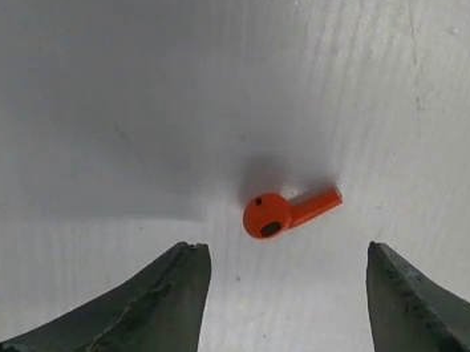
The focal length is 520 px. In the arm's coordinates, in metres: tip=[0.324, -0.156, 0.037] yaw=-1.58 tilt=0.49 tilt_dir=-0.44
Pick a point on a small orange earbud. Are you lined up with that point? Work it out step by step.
Small orange earbud: pixel (270, 214)
Spot straight below the gripper: (276, 233)
Offset right in the picture ≈ -0.001 m
Offset up in the picture ≈ 0.006 m
Picture right, in the arm's axes = (cos(yaw), sin(yaw)) = (cos(-1.58), sin(-1.58)) = (-0.009, -1.000)
Picture up, in the arm's axes = (-sin(yaw), cos(yaw)) = (1.000, -0.009)
Move = offset right · picture right + offset up · picture up = -0.001 · (-0.009, -1.000) + 0.006 · (1.000, -0.009) = (0.006, 0.001) m
Target = tip + move = (0.324, -0.156) + (0.006, 0.001) = (0.330, -0.155) m
Length of the move = √(0.006² + 0.001²) = 0.006 m
Lined up (within 0.02 m)? 0.006 < 0.02, so yes
